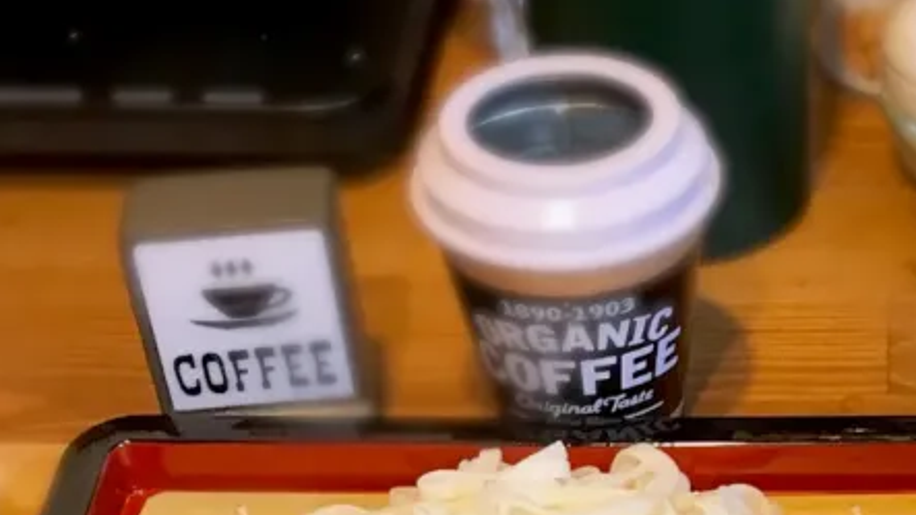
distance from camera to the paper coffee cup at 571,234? 55.2 centimetres
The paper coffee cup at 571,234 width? 7.4 centimetres
